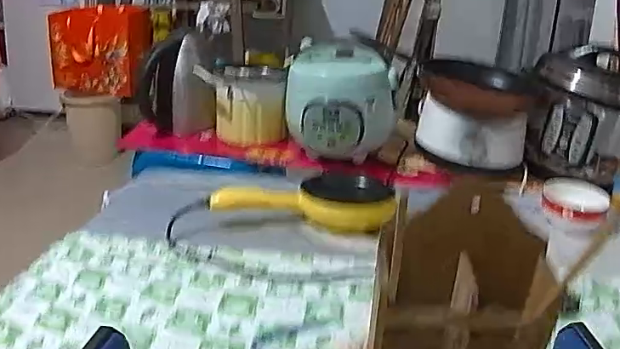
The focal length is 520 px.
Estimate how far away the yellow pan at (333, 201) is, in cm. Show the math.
Actual size ≈ 27.2 cm
Opposite edges: (211, 194), (395, 206)
Size in the image = sqrt((395 - 211)^2 + (206 - 194)^2) = 184 px
Depth = focal length * actual size / size in the image = 520 * 27.2 / 184 = 76.9 cm
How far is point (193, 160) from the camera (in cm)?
102.0
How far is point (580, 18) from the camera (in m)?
2.237
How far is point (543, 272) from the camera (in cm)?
40.8
